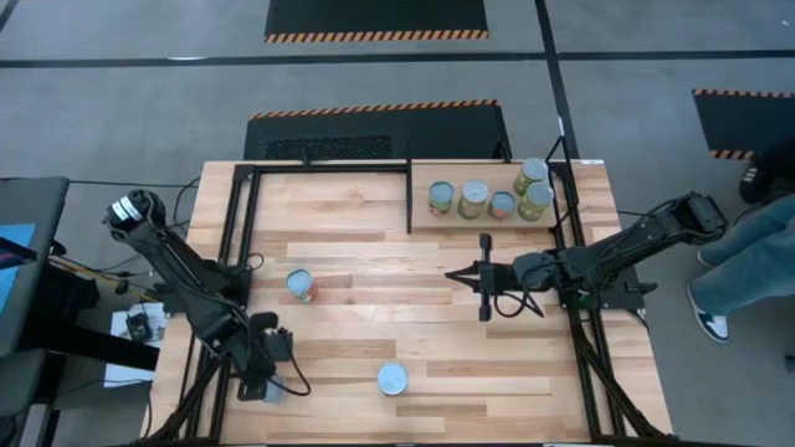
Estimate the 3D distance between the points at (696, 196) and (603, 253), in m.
0.195
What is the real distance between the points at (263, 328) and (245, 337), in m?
0.157
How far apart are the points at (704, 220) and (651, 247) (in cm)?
11.2
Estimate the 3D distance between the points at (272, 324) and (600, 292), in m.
0.741
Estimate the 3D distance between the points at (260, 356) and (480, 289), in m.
0.447
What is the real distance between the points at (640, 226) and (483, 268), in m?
0.290
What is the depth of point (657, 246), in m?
0.781
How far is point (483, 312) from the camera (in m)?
0.801
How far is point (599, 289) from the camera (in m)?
0.901
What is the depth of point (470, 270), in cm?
83.5
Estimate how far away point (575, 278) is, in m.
0.763
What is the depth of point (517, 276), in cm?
79.4
